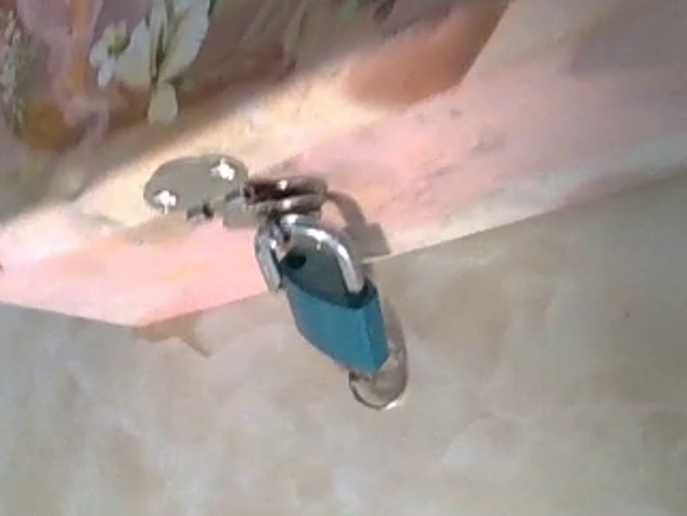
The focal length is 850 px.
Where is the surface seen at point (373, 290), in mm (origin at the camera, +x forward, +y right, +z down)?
(182, 6, 7)

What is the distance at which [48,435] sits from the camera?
0.957ft

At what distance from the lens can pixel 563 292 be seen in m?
0.185

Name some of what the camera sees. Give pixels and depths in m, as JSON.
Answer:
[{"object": "padlock", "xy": [334, 309], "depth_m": 0.180}, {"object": "hasp", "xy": [221, 185], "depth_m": 0.151}, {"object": "pink picture box", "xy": [638, 48], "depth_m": 0.123}]

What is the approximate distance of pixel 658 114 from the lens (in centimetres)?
14.6

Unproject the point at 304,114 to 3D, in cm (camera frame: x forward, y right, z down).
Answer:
(13.2, -0.6, -2.2)

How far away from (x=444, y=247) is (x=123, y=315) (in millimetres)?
103

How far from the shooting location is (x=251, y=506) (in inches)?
8.91

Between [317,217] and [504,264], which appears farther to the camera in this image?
[504,264]

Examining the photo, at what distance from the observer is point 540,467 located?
180 mm

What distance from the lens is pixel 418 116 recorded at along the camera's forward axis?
137mm

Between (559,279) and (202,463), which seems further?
(202,463)

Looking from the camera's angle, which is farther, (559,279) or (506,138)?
(559,279)

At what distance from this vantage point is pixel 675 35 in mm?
120

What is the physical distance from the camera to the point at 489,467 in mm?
187

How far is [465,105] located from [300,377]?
11.1 centimetres

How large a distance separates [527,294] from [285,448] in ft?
0.256

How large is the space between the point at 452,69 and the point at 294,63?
24 millimetres
